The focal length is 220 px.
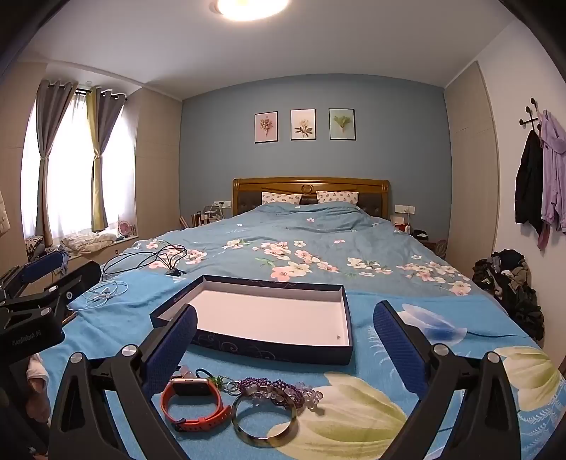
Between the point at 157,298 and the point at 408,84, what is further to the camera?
the point at 408,84

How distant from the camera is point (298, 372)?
230 millimetres

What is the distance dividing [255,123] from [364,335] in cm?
267.2

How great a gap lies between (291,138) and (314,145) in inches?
11.08

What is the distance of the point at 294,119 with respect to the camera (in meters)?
2.240

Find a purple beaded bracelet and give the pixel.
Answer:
[277,384]

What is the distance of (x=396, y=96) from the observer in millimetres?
1859

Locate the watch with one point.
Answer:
(192, 403)

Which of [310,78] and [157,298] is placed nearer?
[157,298]

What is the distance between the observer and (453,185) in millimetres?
1913

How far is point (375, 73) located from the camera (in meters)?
1.799

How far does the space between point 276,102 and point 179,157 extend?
1571 mm

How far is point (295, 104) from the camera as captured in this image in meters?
2.188

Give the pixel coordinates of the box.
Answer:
(269, 348)

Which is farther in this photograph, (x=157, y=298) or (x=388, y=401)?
(x=157, y=298)

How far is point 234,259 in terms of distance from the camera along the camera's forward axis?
76.3 cm

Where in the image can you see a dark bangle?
(265, 421)

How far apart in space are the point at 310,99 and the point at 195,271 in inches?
93.53

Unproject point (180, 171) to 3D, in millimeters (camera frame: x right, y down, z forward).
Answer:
(-1505, -1066, 2762)

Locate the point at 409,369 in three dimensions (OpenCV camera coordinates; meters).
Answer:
(0.049, 0.048, 0.064)

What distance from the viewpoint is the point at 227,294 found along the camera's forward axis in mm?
431
